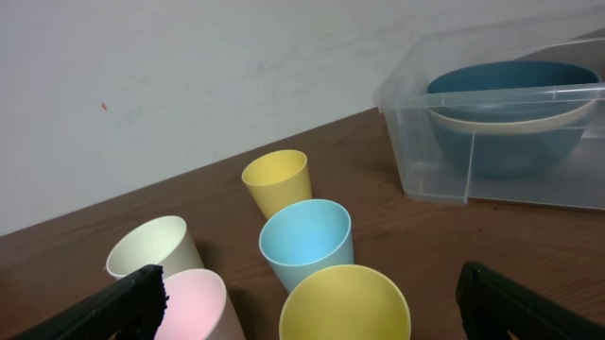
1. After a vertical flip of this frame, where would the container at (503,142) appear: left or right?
right
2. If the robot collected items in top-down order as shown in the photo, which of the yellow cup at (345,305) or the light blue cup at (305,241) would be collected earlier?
the light blue cup
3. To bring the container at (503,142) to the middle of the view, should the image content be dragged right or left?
left
